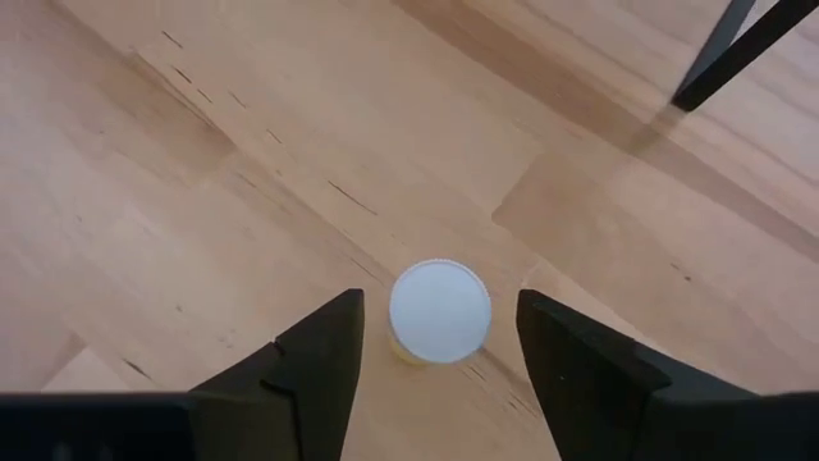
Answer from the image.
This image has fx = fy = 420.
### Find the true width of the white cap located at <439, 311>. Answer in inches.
~1.0 inches.

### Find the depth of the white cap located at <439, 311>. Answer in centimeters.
~10.0 centimeters.

